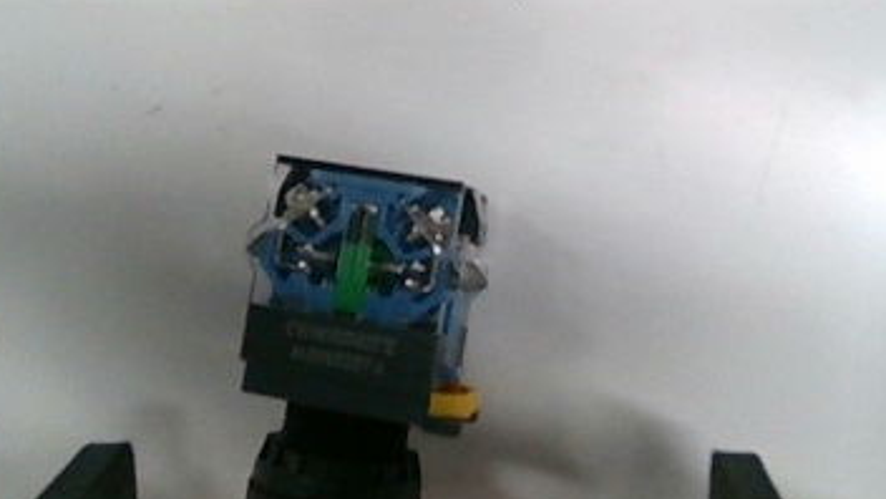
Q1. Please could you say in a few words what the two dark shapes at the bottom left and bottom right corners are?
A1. The gripper's fingers

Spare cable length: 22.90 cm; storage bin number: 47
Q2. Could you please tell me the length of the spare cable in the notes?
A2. 22.90 cm

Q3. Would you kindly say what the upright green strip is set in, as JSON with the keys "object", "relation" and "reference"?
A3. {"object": "green strip", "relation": "in", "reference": "blue part"}

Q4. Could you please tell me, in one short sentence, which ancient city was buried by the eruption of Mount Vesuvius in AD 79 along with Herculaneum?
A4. Pompeii was buried by the eruption along with Herculaneum.

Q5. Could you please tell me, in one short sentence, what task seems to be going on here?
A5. A gripper seems to be getting ready to pick up a small electrical part.

Q6. Should the hand be moved left or right to match up with the spot at pixel (353, 389)?
A6. Left

